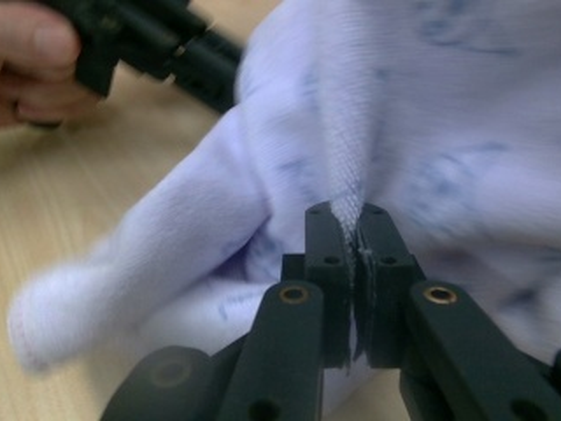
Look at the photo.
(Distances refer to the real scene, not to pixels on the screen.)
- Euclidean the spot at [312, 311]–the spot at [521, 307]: 3.7 inches.
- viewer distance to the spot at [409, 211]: 4.8 inches.
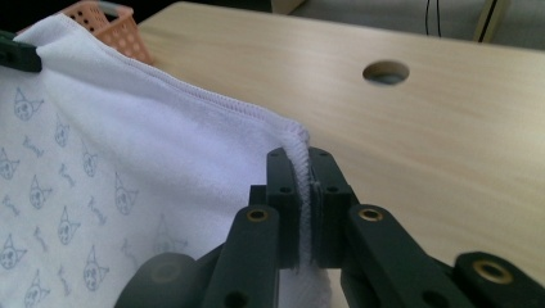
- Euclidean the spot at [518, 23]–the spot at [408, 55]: 52.2 inches.
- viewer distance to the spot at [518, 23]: 46.9 inches.
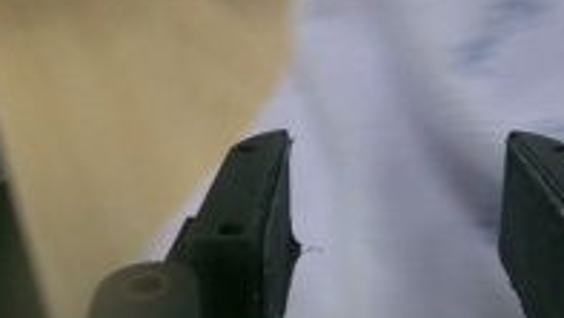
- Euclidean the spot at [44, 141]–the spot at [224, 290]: 6.1 inches.
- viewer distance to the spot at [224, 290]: 3.1 inches.
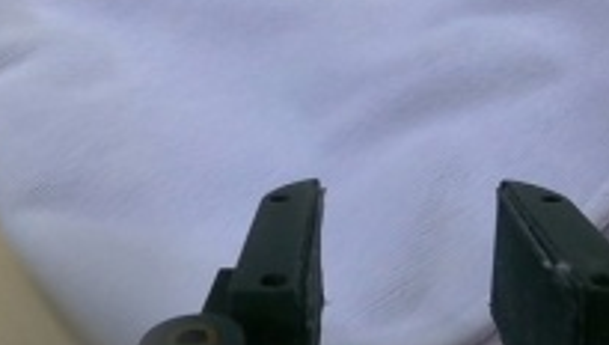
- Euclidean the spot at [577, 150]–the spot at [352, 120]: 2.5 inches.
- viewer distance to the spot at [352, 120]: 7.4 inches.
